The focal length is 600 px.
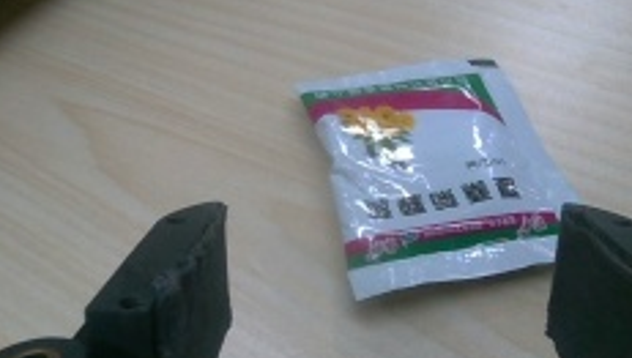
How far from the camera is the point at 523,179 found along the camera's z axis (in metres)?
0.161

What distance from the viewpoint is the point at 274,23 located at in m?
0.220

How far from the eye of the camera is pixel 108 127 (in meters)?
0.190

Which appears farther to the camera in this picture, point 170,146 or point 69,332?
point 170,146

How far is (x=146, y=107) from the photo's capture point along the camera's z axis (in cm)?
19.5

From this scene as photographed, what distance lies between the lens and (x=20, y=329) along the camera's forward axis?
0.483 ft

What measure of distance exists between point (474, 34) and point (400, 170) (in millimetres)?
78

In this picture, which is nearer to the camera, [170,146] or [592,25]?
[170,146]

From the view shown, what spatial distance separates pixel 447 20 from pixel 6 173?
15.5 centimetres

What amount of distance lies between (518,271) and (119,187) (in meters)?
0.113

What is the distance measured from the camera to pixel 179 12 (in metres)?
0.227

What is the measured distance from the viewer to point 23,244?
163 millimetres

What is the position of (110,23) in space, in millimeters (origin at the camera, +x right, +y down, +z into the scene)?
(-76, -58, 225)

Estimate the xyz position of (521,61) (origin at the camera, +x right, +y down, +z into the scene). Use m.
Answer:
(0.070, -0.040, 0.201)

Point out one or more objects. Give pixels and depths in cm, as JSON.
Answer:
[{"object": "small packet", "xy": [433, 176], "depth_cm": 16.0}]

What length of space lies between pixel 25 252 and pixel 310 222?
0.077 m

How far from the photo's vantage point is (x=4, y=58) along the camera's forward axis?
0.703 feet

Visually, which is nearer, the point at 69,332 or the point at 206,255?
the point at 206,255
